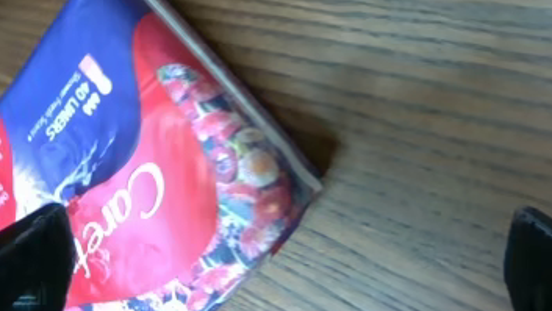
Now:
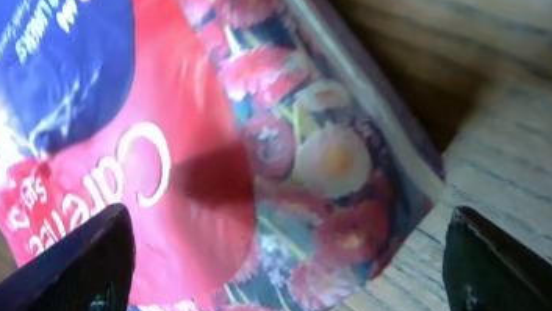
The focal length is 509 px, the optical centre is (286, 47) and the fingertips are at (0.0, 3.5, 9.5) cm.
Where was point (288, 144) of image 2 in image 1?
[233, 161]
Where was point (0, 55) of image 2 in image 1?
[32, 138]
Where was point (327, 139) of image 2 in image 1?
[254, 156]
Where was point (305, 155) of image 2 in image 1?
[243, 165]
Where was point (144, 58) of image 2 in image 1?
[146, 124]
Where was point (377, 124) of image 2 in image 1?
[280, 149]
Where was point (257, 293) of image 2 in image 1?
[220, 256]
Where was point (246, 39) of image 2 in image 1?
[206, 107]
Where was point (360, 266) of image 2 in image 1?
[277, 221]
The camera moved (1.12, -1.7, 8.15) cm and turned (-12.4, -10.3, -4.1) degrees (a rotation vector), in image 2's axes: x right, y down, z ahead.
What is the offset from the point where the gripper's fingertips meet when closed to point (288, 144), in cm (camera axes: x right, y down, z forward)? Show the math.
Match in image 1: (233, 161)
Lens distortion: small
Corrected for the turn = (233, 161) rotated by (12.4, 10.3, 4.1) degrees = (321, 48)
Shift in y = 48 - 144 = -96 px
Pixels from centre = 48 - 47 = 1 px
Depth = (focal length * move down - pixels from centre * move ahead) / shift = (509 * (-1.7) - 1 * 8.15) / (-96) = (-865.3 - 8.15) / (-96) = -873.45 / (-96) = 9.1 cm
Right of the camera = (x - centre x) * depth / focal length = (288 - 286) * 9.1 / 509 = 0.0 cm
Down from the camera = (y - centre y) * depth / focal length = (144 - 47) * 9.1 / 509 = 1.7 cm
From the fingertips = (right, down, depth) - fingertips = (0.0, 1.7, 9.1) - (0.0, 3.5, 9.5) = (0.0, -1.8, -0.4) cm
Would the fingertips close on that exact spot? maybe
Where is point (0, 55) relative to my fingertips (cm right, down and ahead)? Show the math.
Match in image 1: (32, 138)
Lens distortion: small
Corrected for the turn = (32, 138) rotated by (12.4, 10.3, 4.1) degrees = (139, 11)
Shift in x = 139 - 0 = 139 px
Pixels from centre = 139 - 286 = -147 px
Depth = (focal length * move right - pixels from centre * move ahead) / shift = (509 * 1.12 - (-147) * 8.15) / 139 = (570.08 - (-1198.05)) / 139 = 1768.13 / 139 = 12.7 cm
Right of the camera = (x - centre x) * depth / focal length = (0 - 286) * 12.7 / 509 = -7.1 cm
Down from the camera = (y - centre y) * depth / focal length = (55 - 47) * 12.7 / 509 = 0.2 cm
From the fingertips = (right, down, depth) - fingertips = (-7.1, 0.2, 12.7) - (0.0, 3.5, 9.5) = (-7.1, -3.3, 3.2) cm
Would the fingertips close on that exact spot? no
